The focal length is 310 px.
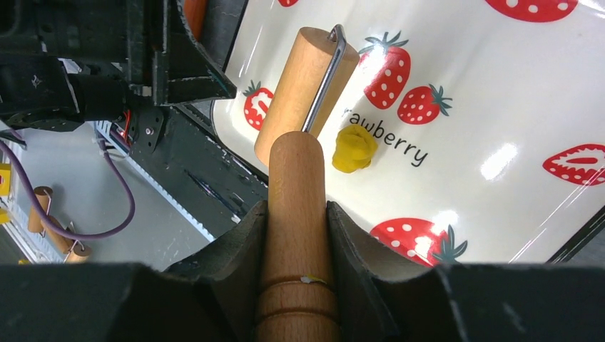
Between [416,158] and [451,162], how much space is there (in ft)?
0.094

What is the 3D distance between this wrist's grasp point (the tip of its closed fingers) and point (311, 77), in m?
0.076

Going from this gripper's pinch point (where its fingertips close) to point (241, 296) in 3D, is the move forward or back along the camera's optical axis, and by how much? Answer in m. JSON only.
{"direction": "back", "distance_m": 0.065}

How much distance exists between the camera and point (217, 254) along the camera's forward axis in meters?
0.084

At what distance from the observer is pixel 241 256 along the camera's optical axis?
8.4cm

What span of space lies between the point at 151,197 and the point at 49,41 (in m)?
0.278

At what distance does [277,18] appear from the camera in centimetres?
31.4

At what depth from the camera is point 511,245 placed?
0.252 meters

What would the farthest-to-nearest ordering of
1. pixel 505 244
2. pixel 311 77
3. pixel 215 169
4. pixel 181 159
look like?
pixel 181 159 → pixel 215 169 → pixel 505 244 → pixel 311 77

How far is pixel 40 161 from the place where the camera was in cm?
61.1

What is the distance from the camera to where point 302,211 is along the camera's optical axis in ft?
0.391

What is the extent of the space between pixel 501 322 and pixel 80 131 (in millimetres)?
641

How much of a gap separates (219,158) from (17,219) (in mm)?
664

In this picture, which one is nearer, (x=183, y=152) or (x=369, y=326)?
(x=369, y=326)

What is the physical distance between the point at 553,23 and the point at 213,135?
0.340 metres

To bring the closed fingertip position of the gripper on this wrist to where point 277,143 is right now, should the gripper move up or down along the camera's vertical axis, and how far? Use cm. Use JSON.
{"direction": "up", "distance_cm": 3.1}

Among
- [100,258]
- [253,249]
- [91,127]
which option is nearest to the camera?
[253,249]

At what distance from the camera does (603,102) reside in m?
0.211

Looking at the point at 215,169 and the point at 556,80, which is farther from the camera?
the point at 215,169

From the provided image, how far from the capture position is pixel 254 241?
0.102 m

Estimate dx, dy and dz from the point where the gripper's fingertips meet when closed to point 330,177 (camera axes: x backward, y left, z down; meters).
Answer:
(-0.168, -0.032, -0.012)

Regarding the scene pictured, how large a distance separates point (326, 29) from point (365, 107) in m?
0.084

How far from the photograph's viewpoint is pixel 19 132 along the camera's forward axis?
2.067ft

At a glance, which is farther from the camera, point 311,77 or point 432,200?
point 432,200

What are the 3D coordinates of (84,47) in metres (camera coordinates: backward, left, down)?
(-0.236, 0.167, -0.097)

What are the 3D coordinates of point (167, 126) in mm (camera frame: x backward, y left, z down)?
(-421, 183, -63)

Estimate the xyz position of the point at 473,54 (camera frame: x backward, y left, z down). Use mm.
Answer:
(-240, -136, -93)
